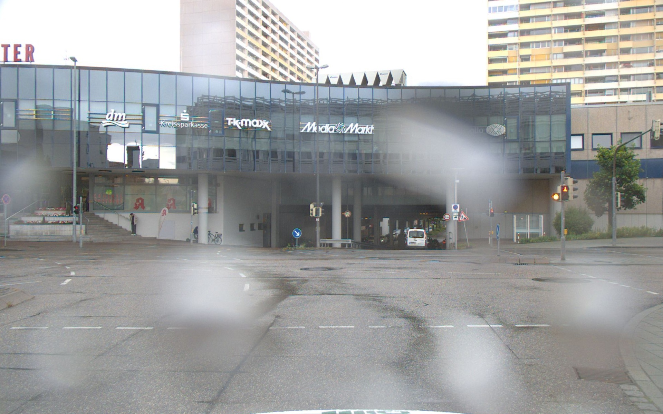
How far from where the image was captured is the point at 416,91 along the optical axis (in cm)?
4624

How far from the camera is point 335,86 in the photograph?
45501 mm

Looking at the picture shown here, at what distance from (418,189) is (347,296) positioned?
45035 mm

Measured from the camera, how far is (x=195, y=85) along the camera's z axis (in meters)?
42.4

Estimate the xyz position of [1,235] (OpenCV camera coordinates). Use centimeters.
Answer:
(-2432, 217, 4037)

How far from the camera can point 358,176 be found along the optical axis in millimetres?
55936

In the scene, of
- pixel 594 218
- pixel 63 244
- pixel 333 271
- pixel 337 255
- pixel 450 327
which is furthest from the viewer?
pixel 594 218

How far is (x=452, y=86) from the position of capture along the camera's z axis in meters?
46.2

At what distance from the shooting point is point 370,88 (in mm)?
45933

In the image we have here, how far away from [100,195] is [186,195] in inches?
318

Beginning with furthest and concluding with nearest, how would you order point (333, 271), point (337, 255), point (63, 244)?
point (63, 244)
point (337, 255)
point (333, 271)

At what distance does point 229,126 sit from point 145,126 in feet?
20.0

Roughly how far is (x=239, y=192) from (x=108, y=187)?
11.1m

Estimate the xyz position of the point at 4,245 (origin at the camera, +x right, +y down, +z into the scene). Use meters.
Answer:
(-21.57, 2.58, 36.18)

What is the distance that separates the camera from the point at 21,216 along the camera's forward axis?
42.8m

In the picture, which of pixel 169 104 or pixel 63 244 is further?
pixel 169 104

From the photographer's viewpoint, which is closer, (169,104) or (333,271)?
(333,271)

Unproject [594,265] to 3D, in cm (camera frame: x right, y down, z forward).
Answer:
(854, 196, 1848)

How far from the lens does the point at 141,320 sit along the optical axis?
8.34 metres

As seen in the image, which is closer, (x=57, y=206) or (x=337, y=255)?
(x=337, y=255)

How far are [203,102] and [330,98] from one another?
10.2 metres

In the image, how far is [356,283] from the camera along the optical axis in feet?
44.5

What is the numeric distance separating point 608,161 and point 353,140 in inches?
807
